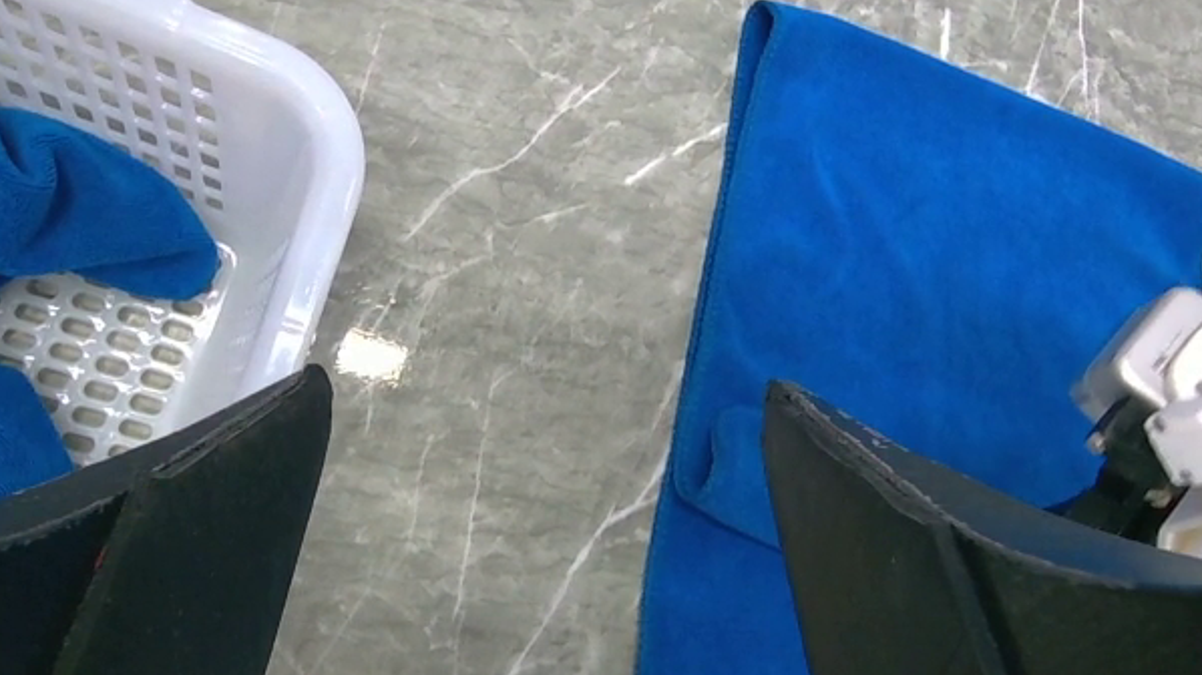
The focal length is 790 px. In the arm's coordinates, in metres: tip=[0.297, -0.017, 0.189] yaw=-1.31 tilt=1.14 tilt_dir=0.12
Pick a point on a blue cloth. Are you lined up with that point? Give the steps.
Blue cloth: at (935, 240)
Where the gripper would land if lowered vertically: (428, 444)
Gap right in the picture: about 0.246 m
Gap up in the picture: about 0.108 m
Picture right, in the arm's axes = (cos(yaw), sin(yaw)) = (cos(-1.31), sin(-1.31)) = (0.258, -0.966)
Picture up, in the arm's axes = (-sin(yaw), cos(yaw)) = (0.966, 0.258)
Move = gap right * picture right + gap up * picture up = 0.246 * (0.258, -0.966) + 0.108 * (0.966, 0.258) = (0.168, -0.210) m
Goal = tip + move = (0.297, -0.017) + (0.168, -0.210) = (0.465, -0.227) m
Distance to move = sqrt(0.168^2 + (-0.210)^2) = 0.269 m
Lined up (within 0.02 m)? 0.269 >= 0.02, so no
